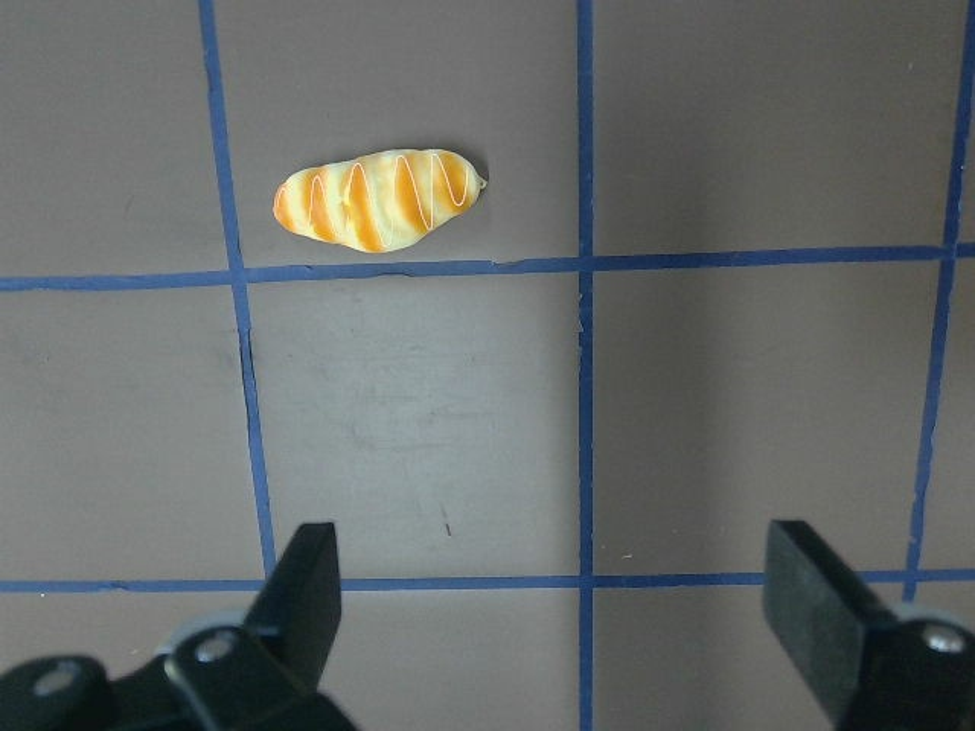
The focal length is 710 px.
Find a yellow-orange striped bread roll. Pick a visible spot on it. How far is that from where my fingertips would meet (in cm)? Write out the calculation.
Where the fingertips would meet: pixel (551, 535), depth ≈ 15.9 cm
Yellow-orange striped bread roll: pixel (374, 204), depth ≈ 44.2 cm
Forward = object depth - fingertip depth = 44.2 - 15.9 = 28.3 cm
Right of the fingertips ≈ -9.0 cm
Down from the fingertips ≈ -13.7 cm
Total distance = √(forward² + right² + down²) = √(28.3² + (-9.0)² + (-13.7)²) = 32.7 cm
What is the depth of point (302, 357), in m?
0.506
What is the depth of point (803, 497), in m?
0.517
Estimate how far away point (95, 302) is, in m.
0.501
